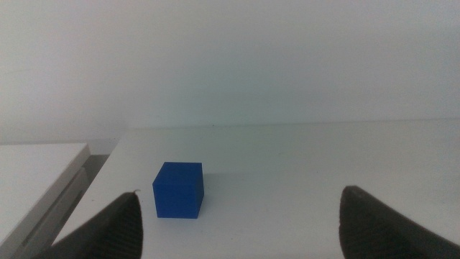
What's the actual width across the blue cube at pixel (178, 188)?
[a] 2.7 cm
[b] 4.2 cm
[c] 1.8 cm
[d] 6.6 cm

d

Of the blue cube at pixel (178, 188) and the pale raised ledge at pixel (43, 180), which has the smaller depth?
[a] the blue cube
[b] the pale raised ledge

a

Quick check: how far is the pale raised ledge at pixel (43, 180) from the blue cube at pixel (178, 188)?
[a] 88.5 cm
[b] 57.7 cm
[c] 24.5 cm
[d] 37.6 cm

c

